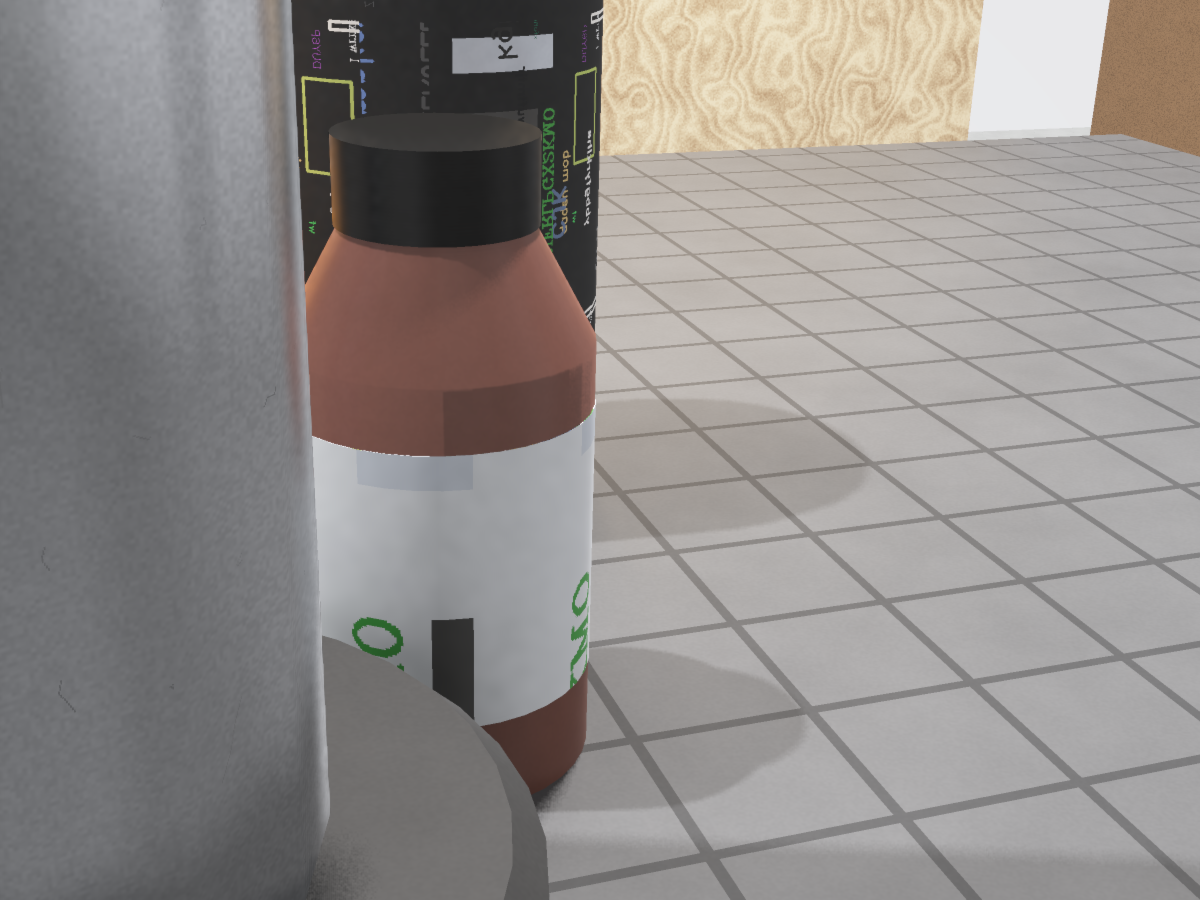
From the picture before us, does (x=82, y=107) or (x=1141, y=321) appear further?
(x=1141, y=321)

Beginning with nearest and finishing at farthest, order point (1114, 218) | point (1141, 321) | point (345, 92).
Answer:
point (345, 92), point (1141, 321), point (1114, 218)

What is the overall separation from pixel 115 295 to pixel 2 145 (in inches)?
0.56

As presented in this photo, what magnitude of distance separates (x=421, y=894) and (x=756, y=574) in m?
0.159

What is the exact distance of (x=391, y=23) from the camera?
271 millimetres

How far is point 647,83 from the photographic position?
86.9 cm

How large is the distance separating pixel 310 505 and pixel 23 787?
4.1cm

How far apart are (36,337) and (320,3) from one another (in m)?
0.174

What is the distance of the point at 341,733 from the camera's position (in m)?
0.187

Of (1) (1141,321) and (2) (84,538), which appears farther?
(1) (1141,321)

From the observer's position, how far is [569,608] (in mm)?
230

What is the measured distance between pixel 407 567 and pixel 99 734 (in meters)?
0.088

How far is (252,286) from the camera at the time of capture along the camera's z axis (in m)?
0.130

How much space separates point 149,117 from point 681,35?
783 millimetres

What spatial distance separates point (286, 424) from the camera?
0.464ft

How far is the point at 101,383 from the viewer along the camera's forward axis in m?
0.119

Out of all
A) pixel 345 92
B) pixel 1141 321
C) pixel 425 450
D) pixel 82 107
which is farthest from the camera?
pixel 1141 321

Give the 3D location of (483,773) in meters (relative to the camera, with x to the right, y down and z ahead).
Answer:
(-0.014, 0.038, 0.180)

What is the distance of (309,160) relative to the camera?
285 millimetres

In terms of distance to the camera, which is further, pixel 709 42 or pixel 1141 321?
pixel 709 42

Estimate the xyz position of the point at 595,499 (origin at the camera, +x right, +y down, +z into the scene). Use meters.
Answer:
(-0.001, 0.011, 0.341)

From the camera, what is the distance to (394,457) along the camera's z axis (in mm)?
208

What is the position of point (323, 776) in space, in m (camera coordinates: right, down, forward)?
(-0.030, 0.036, 0.166)
